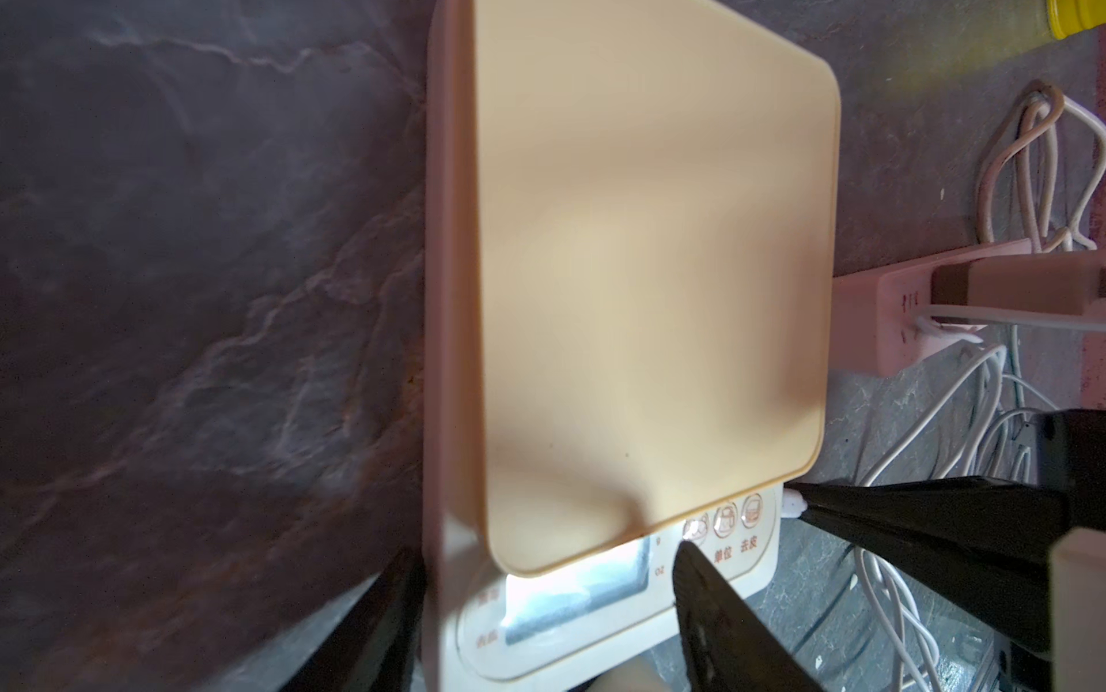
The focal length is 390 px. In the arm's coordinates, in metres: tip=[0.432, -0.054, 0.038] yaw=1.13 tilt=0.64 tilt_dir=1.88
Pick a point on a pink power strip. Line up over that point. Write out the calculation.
Pink power strip: pixel (877, 339)
Where the gripper would land: (509, 518)
Offset right in the picture ≈ 0.164 m
Offset up in the picture ≈ 0.048 m
Picture right, in the arm's axes = (cos(yaw), sin(yaw)) = (cos(1.13), sin(1.13)) = (0.427, 0.904)
Picture up, in the arm's axes = (-sin(yaw), cos(yaw)) = (-0.904, 0.427)
Move = offset right × picture right + offset up × picture up = 0.164 × (0.427, 0.904) + 0.048 × (-0.904, 0.427) = (0.027, 0.169) m
Goal = tip + move = (0.432, -0.054) + (0.027, 0.169) = (0.459, 0.115) m
Distance to move = √(0.027² + 0.169²) = 0.171 m
Lined up before moving (within 0.02 m)? 0.171 ≥ 0.02, so no
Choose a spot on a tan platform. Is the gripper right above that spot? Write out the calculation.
Tan platform: pixel (635, 176)
Where the gripper would land: (509, 518)
Offset right in the picture ≈ 0.016 m
Offset up in the picture ≈ 0.086 m
Picture right, in the arm's axes = (cos(yaw), sin(yaw)) = (cos(1.13), sin(1.13)) = (0.427, 0.904)
Picture up, in the arm's axes = (-sin(yaw), cos(yaw)) = (-0.904, 0.427)
Move = offset right × picture right + offset up × picture up = 0.016 × (0.427, 0.904) + 0.086 × (-0.904, 0.427) = (-0.071, 0.051) m
Goal = tip + move = (0.432, -0.054) + (-0.071, 0.051) = (0.361, -0.003) m
Distance to move = √((-0.071)² + 0.051²) = 0.087 m
Lined up (within 0.02 m)? 0.087 ≥ 0.02, so no
